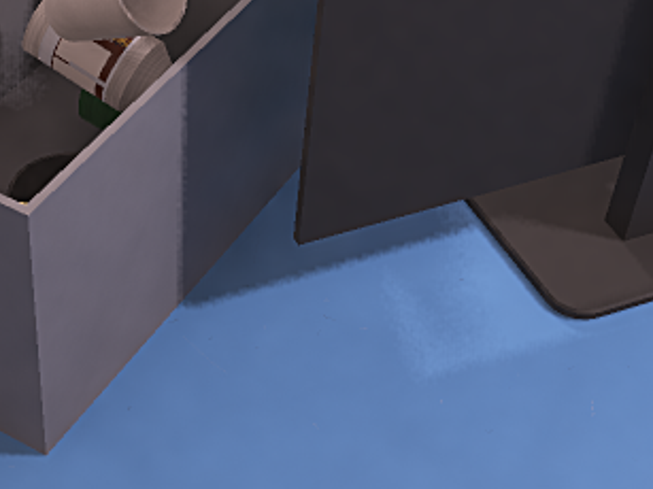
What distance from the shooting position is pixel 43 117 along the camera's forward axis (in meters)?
1.199

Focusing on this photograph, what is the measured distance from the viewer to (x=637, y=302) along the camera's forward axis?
109.9 centimetres

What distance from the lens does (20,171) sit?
3.614 ft

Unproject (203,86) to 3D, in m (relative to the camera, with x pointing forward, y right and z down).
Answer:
(0.949, -0.080, -0.104)

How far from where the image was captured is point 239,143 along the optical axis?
3.432 ft

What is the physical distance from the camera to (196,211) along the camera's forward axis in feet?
3.358

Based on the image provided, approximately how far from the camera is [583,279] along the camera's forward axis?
1.105 m

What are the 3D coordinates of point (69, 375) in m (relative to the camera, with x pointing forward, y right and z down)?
(0.935, -0.167, 0.086)

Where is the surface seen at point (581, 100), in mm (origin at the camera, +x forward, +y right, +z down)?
(1046, 175, -99)

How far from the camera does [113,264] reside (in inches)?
36.65

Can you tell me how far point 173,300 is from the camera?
1.050m

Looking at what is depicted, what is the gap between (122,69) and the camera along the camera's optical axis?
1.075 metres
